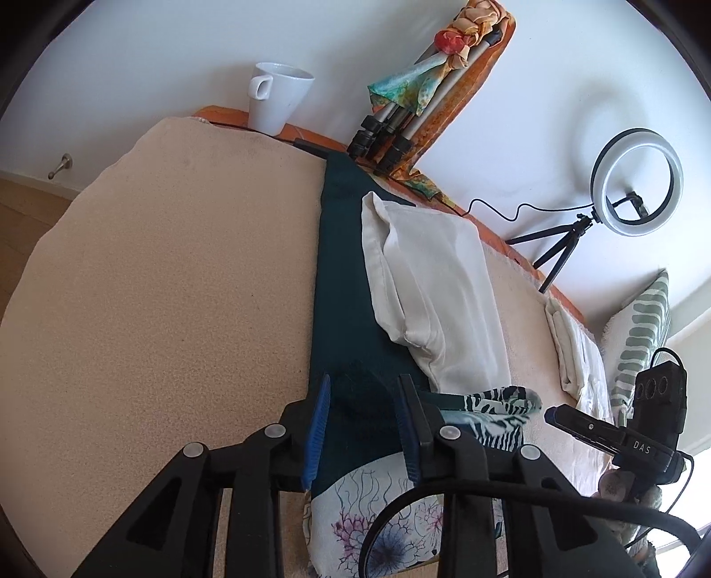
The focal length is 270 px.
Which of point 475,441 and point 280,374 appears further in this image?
point 280,374

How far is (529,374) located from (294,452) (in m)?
0.35

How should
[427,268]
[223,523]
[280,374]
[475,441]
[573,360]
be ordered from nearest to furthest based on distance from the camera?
[475,441], [223,523], [280,374], [427,268], [573,360]

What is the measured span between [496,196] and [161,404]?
0.57 m

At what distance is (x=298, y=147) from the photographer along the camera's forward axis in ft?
1.03

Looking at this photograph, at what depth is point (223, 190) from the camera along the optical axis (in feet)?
0.71

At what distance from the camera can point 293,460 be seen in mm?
69

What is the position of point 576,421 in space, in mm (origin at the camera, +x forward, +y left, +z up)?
(169, -193, -102)

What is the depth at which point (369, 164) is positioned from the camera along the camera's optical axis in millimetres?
375

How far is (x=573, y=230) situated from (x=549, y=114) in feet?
0.82

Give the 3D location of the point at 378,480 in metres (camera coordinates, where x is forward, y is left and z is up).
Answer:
(0.151, -0.013, -0.112)

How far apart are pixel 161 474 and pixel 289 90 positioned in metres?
0.37

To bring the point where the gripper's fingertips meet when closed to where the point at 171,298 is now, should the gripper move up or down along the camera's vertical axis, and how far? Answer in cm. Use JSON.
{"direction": "up", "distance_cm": 4.0}

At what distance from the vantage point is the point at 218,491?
2.38 inches

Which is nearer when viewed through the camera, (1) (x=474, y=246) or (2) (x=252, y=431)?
(2) (x=252, y=431)

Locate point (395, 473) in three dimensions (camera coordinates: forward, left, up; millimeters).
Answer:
(159, -25, -113)

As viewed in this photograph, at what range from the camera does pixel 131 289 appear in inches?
5.45

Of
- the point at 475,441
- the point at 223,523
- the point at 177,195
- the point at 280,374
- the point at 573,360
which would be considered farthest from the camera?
the point at 573,360

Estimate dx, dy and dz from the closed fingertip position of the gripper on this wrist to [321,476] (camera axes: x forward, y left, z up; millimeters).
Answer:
(6, 22, -64)

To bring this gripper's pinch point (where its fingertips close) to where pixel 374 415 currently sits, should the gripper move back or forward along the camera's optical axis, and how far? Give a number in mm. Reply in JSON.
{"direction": "forward", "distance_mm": 41}

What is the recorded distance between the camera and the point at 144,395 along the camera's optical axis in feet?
0.38

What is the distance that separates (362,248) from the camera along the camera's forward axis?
0.833 ft

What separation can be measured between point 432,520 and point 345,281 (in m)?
0.20

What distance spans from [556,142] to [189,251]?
555mm

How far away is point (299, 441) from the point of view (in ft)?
0.24

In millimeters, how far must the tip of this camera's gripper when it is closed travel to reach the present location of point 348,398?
48

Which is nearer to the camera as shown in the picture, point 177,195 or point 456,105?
point 177,195
